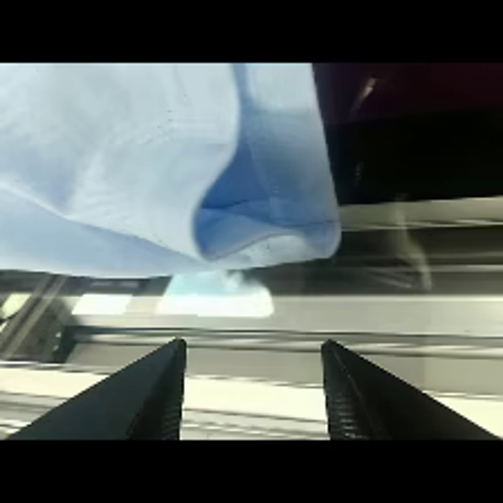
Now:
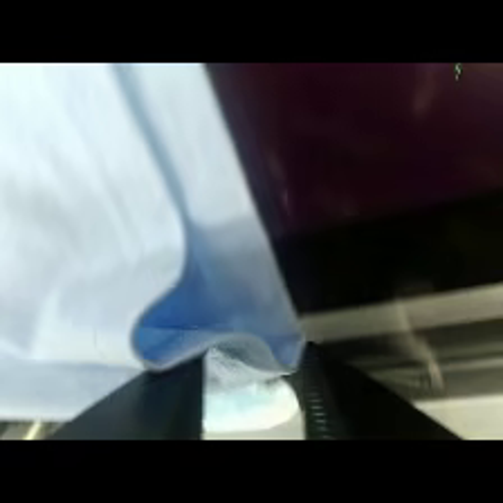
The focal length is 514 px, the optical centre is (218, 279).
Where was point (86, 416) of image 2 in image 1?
on the gripper
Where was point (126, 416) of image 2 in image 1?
on the gripper
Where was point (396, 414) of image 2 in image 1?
on the gripper
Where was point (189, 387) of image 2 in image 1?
on the gripper
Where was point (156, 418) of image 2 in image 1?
on the gripper
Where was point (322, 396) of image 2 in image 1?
on the gripper
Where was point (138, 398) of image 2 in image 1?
on the gripper
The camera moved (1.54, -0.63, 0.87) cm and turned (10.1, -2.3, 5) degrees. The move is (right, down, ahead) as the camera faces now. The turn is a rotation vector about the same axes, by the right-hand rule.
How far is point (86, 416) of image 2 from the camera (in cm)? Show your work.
In image 1: it moves with the camera, so can't triangulate
Estimated depth ≈ 10.9 cm
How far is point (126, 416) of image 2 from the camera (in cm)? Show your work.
In image 1: it moves with the camera, so can't triangulate
Estimated depth ≈ 10.9 cm
